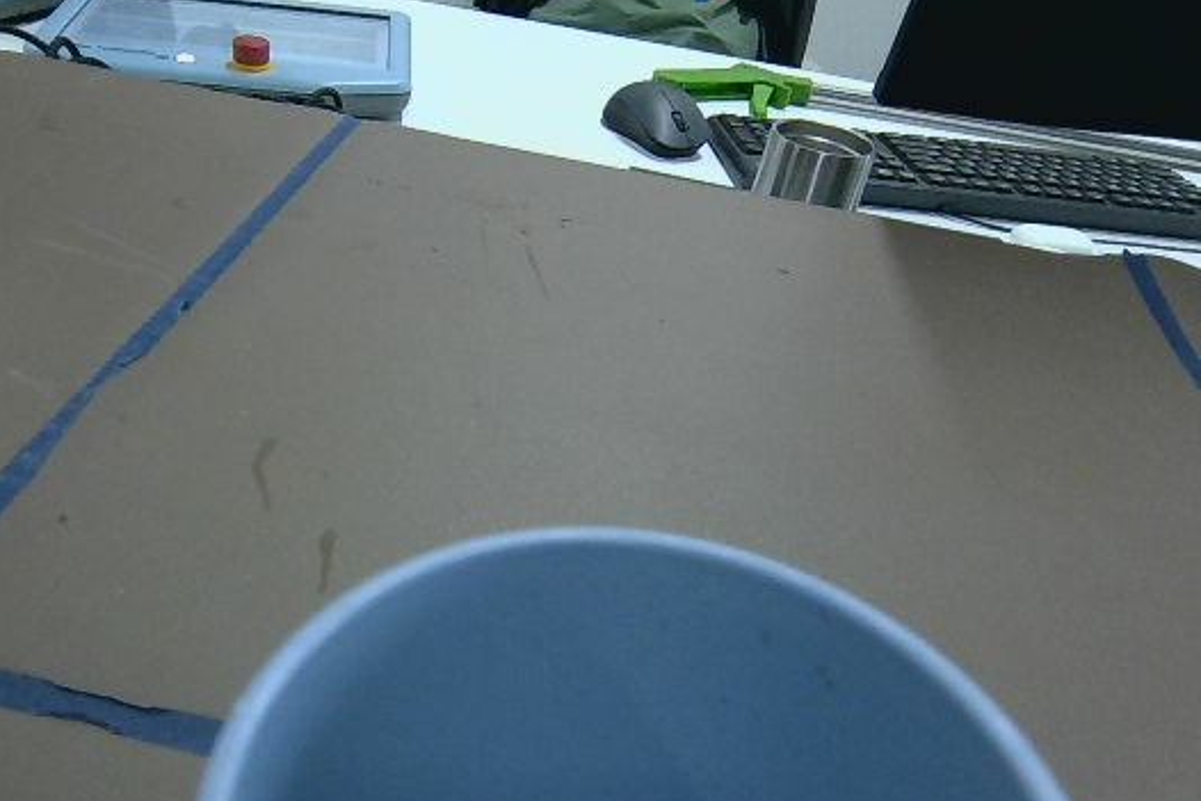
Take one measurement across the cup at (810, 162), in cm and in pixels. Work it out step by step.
Real span ≈ 5.6 cm
Opposite edges: (763, 152), (868, 175)
Apparent span = √((868 − 763)² + (175 − 152)²) = 107 px
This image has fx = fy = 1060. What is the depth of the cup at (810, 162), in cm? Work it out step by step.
Depth = focal length × real span ÷ apparent span = 1060 × 5.6 ÷ 107 = 55.5 cm
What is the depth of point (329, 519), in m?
0.299
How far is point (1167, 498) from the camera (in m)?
0.361
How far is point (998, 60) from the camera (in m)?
0.559
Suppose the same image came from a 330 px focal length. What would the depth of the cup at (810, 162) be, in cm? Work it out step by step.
Depth = focal length × real span ÷ apparent span = 330 × 5.6 ÷ 107 = 17.3 cm
